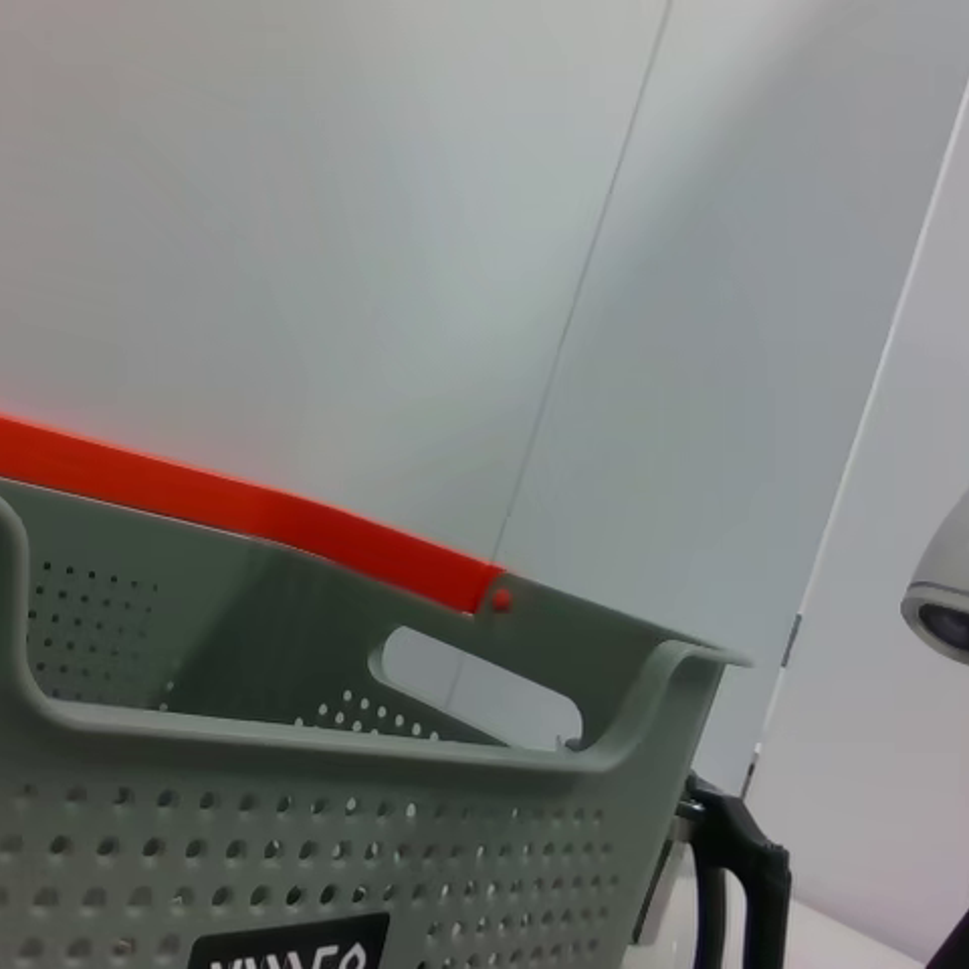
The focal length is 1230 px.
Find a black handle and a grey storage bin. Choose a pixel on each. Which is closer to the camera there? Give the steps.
Black handle: pixel (727, 838), depth ≈ 54.9 cm
Grey storage bin: pixel (188, 768), depth ≈ 24.6 cm
Depths: 24.6 < 54.9
Closer: grey storage bin
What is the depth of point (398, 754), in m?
0.275
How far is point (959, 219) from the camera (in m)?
0.923
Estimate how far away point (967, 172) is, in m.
0.924
